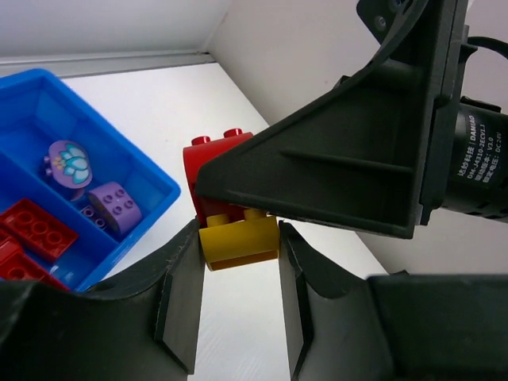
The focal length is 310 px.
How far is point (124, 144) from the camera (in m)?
0.343
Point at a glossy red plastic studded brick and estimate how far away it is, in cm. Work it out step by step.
Pixel: (28, 222)
Edge pixels: (9, 209), (65, 249)
Size in the image = √((65 − 9)² + (249 − 209)²) = 69 px
Actual size ≈ 6.3 cm
Distance from the camera = focal length × actual size ÷ size in the image = 310 × 6.3 ÷ 69 = 28.3 cm
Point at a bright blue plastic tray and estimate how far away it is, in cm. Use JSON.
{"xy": [43, 113], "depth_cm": 35.5}
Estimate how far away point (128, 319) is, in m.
0.057
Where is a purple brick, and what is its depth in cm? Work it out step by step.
Pixel: (109, 198)
Edge pixels: (102, 216), (129, 195)
Size in the image = √((129 − 102)² + (216 − 195)²) = 34 px
Actual size ≈ 3.6 cm
Distance from the camera = focal length × actual size ÷ size in the image = 310 × 3.6 ÷ 34 = 32.8 cm
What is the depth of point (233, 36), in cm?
72.7
